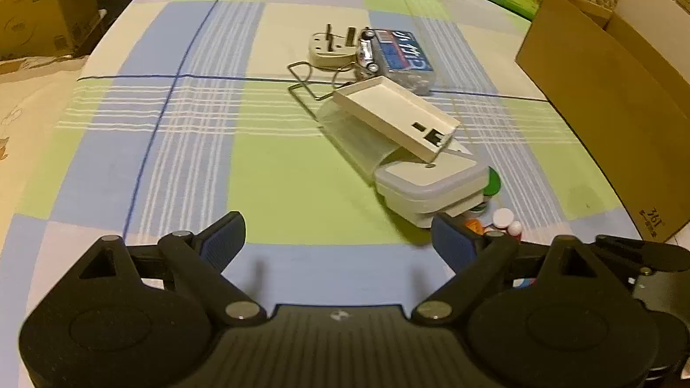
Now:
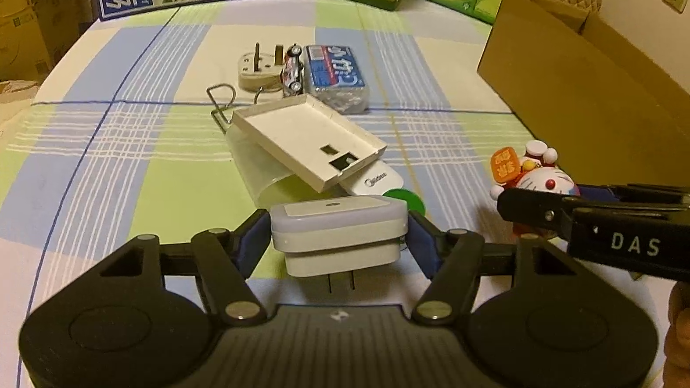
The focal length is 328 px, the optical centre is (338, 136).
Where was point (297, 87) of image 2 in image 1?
[374, 68]
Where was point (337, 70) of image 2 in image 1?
[406, 54]
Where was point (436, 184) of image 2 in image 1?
[495, 160]
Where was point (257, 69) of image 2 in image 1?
[330, 49]
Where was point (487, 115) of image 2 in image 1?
[527, 101]
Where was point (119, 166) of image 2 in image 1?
[200, 141]
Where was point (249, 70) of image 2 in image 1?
[322, 50]
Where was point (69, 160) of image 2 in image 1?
[139, 136]
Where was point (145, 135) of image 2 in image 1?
[223, 110]
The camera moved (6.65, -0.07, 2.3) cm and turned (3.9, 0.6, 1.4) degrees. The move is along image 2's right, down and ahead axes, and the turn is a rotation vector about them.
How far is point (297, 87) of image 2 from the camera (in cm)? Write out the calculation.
In image 1: (374, 68)
Lens distortion: small
Without the rotation = (374, 68) rotated by (-3.9, -0.6, -1.4) degrees = (369, 90)
Disparity in x = 369 - 297 = 72 px
Pixels from centre = 369 - 338 = 31 px
Depth = (focal length × move right - pixels from centre × move ahead) / disparity = (328 × 6.65 - 31 × 2.3) / 72 = (2181.2 - 71.3) / 72 = 2109.9 / 72 = 29.3 cm
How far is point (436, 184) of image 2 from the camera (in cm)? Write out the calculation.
In image 1: (495, 160)
Lens distortion: too large to triangulate
Depth ≈ 26.2 cm
